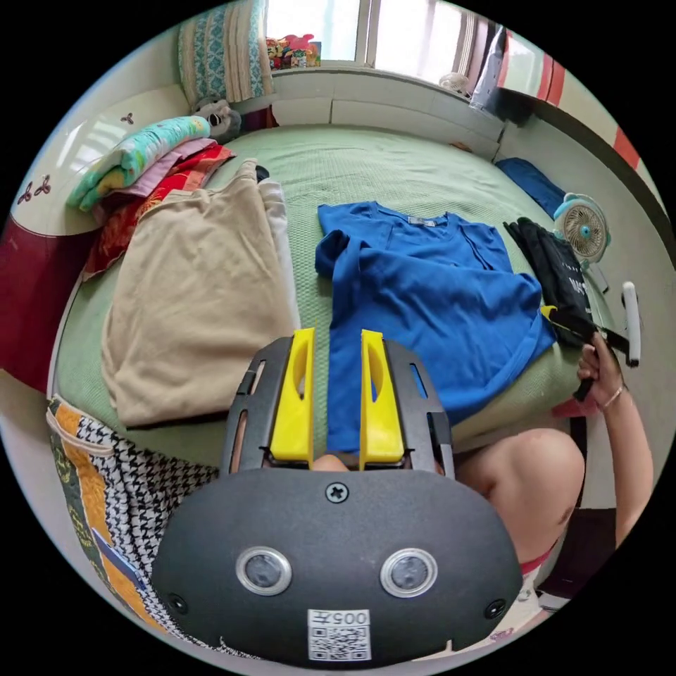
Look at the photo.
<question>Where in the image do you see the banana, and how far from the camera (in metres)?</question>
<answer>not in this picture</answer>
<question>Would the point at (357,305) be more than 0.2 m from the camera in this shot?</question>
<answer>yes</answer>
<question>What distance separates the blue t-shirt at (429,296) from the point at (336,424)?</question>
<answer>0.245 m</answer>
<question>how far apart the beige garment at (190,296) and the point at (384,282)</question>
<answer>0.275 m</answer>
